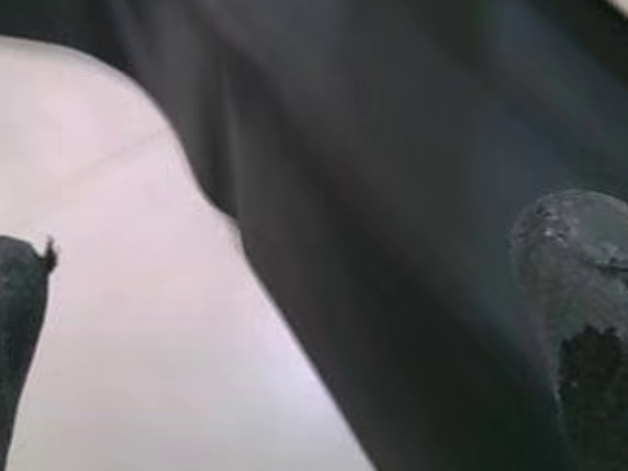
- what is distance of the point at column 276, row 10 to the camera
Reply in plain English.
- The point at column 276, row 10 has a depth from the camera of 24.3 centimetres.
- Is the point at column 397, row 35 out past 10 centimetres from the camera? Return a boolean.
- true
- From where the camera sits, does the point at column 598, row 316 lie nearer than the point at column 299, row 10? Return a boolean.
- true
